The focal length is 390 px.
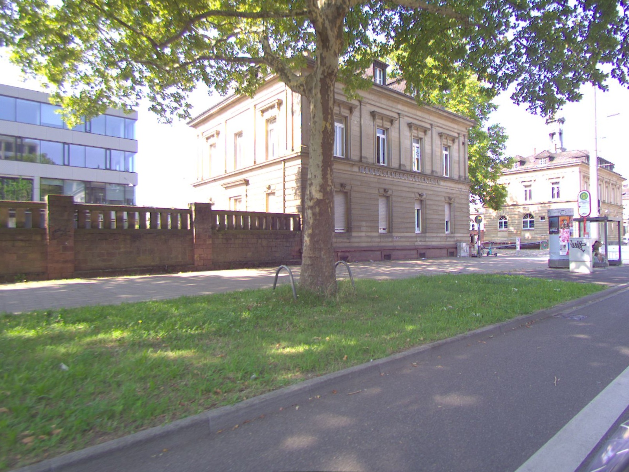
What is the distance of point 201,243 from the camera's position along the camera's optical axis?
1537cm

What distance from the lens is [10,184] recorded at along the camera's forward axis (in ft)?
127

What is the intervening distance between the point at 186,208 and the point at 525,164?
5021 centimetres

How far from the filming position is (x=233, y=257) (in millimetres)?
16410

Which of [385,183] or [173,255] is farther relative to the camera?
[385,183]

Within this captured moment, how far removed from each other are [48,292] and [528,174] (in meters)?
55.0

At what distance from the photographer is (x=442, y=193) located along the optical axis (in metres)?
26.3

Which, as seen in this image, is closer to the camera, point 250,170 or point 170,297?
point 170,297

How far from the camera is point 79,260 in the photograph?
12.9 meters

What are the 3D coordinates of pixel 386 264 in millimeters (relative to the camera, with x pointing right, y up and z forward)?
(3494, -1320, 18863)

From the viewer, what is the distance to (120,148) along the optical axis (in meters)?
45.2

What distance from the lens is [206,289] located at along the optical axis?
10107mm

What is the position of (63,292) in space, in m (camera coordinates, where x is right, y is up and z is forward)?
(-6.07, -1.32, 9.57)

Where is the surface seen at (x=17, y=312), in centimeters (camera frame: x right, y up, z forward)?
(-517, -129, 689)

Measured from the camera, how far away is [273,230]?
1767cm

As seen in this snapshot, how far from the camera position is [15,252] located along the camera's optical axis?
11822 millimetres

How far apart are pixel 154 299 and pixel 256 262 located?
8607 millimetres

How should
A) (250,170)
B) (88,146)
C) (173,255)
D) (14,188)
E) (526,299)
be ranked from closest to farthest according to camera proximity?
(526,299)
(173,255)
(250,170)
(14,188)
(88,146)

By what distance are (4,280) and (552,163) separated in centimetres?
5482

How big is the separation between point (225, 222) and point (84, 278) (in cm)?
569

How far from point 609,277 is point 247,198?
17306 millimetres

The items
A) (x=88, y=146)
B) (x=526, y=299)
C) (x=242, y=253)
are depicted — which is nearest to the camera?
(x=526, y=299)

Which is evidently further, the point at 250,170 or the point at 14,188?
the point at 14,188
